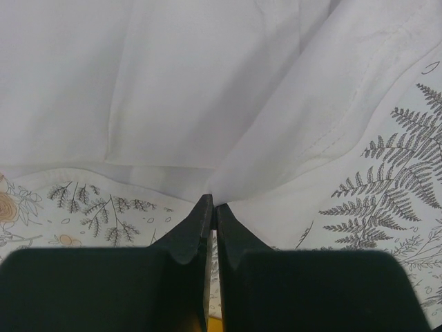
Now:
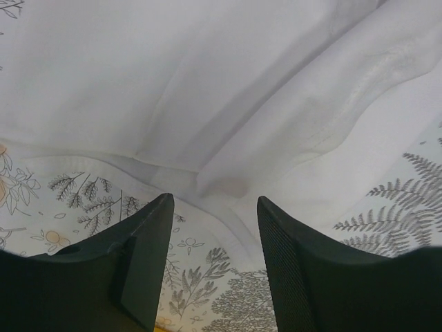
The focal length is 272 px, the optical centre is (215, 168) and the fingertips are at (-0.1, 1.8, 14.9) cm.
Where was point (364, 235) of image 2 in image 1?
[358, 199]
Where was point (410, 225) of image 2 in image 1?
[406, 182]
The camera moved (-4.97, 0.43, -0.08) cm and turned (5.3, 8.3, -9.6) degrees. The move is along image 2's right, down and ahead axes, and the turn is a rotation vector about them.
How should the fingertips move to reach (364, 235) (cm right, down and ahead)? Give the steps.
Same point in image 1: (358, 199)
Lens distortion: small
With the camera's turn undone = (358, 199) rotated by (-5.3, -8.3, 9.6) degrees = (304, 241)
Shift in x = 304 - 364 = -60 px
Pixels from centre = 304 - 215 = 89 px
Depth = (focal length × move right - pixels from centre × move ahead) / shift = (272 × (-4.97) - 89 × (-0.08)) / (-60) = (-1351.84 - (-7.12)) / (-60) = -1344.72 / (-60) = 22.4 cm
Right of the camera ≈ 12.5 cm
Down from the camera ≈ 5.6 cm
Offset = (right, down, depth) - fingertips = (12.5, 5.6, 22.4) - (-0.1, 1.8, 14.9) = (12.6, 3.8, 7.5) cm
Would the fingertips close on that exact spot? no
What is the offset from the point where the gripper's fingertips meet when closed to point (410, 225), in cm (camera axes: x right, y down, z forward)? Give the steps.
Same point in image 1: (406, 182)
Lens distortion: small
With the camera's turn undone = (406, 182) rotated by (-5.3, -8.3, 9.6) degrees = (348, 232)
Shift in x = 348 - 410 = -62 px
Pixels from centre = 348 - 215 = 133 px
Depth = (focal length × move right - pixels from centre × move ahead) / shift = (272 × (-4.97) - 133 × (-0.08)) / (-62) = (-1351.84 - (-10.64)) / (-62) = -1341.2 / (-62) = 21.6 cm
Right of the camera ≈ 15.7 cm
Down from the camera ≈ 4.6 cm
Offset = (right, down, depth) - fingertips = (15.7, 4.6, 21.6) - (-0.1, 1.8, 14.9) = (15.8, 2.8, 6.7) cm
Would the fingertips close on that exact spot? no
